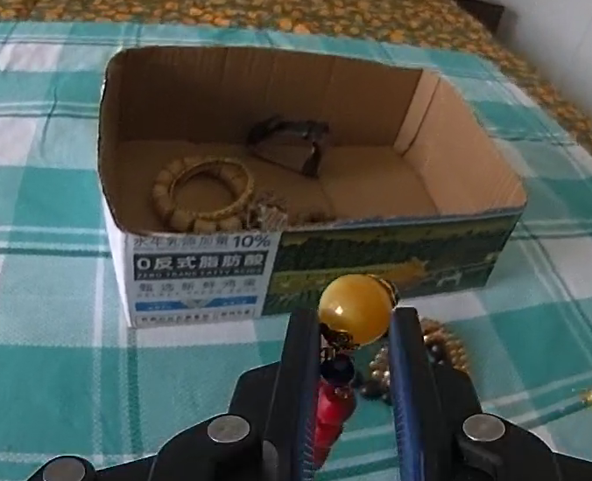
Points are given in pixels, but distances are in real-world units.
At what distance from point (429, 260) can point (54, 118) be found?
357 mm

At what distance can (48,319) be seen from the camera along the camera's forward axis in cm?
31.5

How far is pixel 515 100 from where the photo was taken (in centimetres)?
72.0

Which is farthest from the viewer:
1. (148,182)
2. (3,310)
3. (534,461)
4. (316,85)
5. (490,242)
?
(316,85)

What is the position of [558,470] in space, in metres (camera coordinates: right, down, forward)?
(0.037, 0.035, 0.068)

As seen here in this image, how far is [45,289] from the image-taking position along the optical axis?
1.083 feet

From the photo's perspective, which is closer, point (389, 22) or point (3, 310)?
point (3, 310)

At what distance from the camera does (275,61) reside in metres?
0.441

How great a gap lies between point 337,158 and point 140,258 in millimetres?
265

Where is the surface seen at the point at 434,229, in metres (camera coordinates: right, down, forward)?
(0.088, -0.006, 0.338)

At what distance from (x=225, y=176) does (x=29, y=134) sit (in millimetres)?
189

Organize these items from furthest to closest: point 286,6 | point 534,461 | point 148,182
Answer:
point 286,6, point 148,182, point 534,461

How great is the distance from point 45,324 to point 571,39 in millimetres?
2617

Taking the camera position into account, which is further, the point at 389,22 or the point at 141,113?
the point at 389,22

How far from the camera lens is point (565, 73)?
2301mm

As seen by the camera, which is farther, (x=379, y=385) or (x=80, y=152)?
(x=80, y=152)

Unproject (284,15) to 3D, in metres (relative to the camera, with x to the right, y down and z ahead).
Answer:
(-0.045, -0.687, 1.558)

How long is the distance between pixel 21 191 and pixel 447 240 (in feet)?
1.061

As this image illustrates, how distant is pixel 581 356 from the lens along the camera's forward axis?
0.376 metres

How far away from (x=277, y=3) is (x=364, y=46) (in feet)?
3.345

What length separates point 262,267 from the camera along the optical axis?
31.7cm

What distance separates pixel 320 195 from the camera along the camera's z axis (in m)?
0.458

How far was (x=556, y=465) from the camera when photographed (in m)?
0.069
